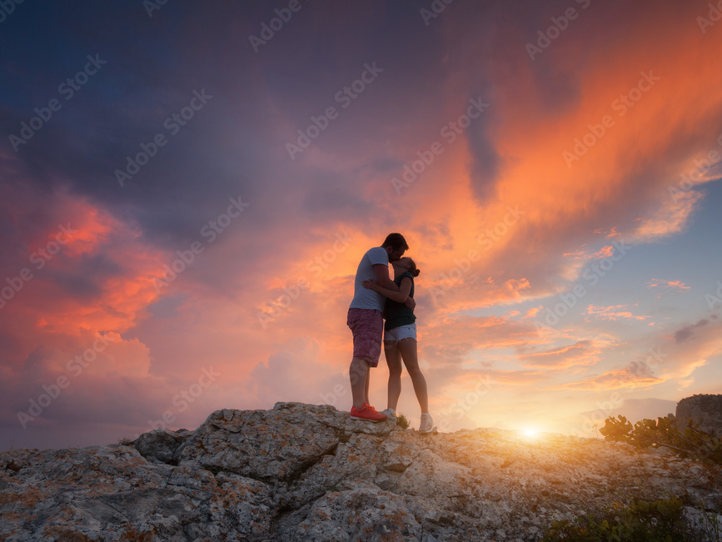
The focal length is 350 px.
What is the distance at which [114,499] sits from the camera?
4406mm

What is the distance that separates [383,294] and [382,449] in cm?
302

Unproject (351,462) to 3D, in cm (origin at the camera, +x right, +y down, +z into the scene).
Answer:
(-14, 335, 603)

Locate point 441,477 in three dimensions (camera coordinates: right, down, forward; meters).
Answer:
(1.30, 3.29, 5.40)

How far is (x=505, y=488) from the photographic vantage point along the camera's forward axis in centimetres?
514

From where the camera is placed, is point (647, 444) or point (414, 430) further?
point (414, 430)

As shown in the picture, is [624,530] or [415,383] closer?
[624,530]

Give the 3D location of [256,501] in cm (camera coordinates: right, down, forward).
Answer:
(-147, 334, 508)

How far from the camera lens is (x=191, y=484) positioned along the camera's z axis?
5025 mm

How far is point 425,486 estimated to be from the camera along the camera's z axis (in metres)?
5.28

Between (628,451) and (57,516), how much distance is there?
8.34m

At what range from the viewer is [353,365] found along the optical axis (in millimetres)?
7203

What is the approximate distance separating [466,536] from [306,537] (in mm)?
1976

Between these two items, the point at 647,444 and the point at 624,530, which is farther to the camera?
the point at 647,444

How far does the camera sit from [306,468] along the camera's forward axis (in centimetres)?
608

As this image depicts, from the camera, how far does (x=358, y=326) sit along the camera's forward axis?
24.7ft

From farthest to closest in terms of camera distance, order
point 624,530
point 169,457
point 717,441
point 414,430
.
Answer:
point 414,430 → point 169,457 → point 717,441 → point 624,530

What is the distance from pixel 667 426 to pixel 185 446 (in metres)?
8.21

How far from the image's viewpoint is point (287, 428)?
674 centimetres

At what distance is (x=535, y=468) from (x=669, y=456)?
235cm

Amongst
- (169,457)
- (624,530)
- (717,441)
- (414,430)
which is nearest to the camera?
(624,530)

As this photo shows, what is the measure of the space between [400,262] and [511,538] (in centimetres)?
544

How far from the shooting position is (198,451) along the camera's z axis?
6.15m
